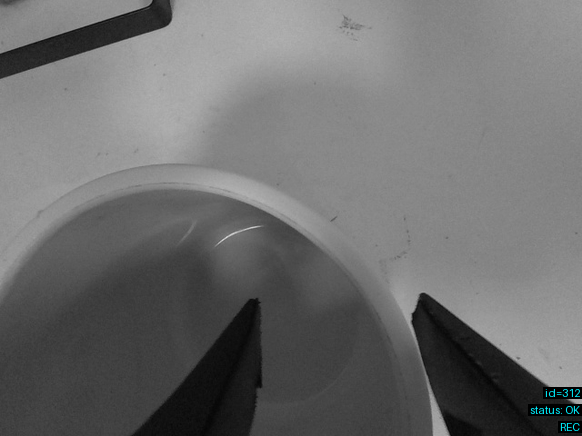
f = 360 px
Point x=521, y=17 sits 14.0 cm from the camera.
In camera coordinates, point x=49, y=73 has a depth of 17.2 cm.
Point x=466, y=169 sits 14.1 cm from the camera.
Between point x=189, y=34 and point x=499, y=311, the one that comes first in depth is point x=499, y=311.
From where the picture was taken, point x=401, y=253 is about 14.4 cm away.
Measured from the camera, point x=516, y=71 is 13.9 cm away.
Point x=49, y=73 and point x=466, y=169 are 19.5 cm apart.
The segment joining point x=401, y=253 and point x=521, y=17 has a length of 10.3 cm.
